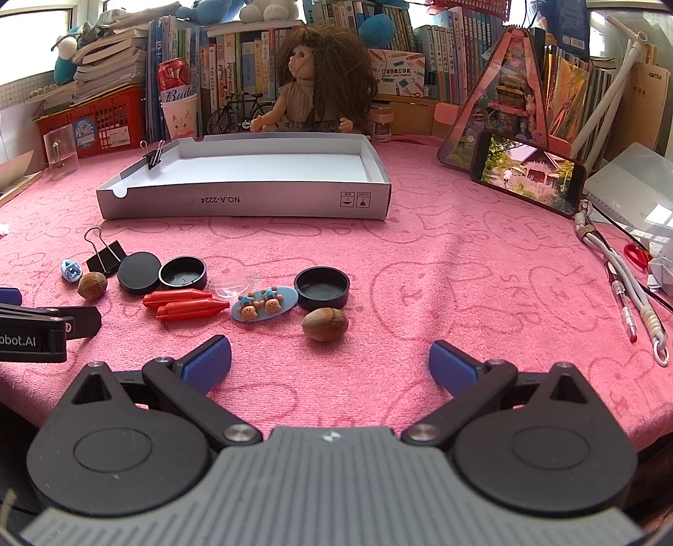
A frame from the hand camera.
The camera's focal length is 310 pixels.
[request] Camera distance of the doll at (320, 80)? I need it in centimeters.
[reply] Roughly 45.1 cm from the viewpoint.
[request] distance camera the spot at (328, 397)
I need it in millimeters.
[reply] Roughly 137 mm from the viewpoint.
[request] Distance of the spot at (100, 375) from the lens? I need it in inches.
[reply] I'd say 2.7 in.
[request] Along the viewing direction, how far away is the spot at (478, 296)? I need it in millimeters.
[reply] Its depth is about 199 mm.
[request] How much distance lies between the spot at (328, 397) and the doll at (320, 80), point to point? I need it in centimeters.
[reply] I'd say 48.4 cm.
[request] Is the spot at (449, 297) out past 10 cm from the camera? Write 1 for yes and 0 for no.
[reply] 1
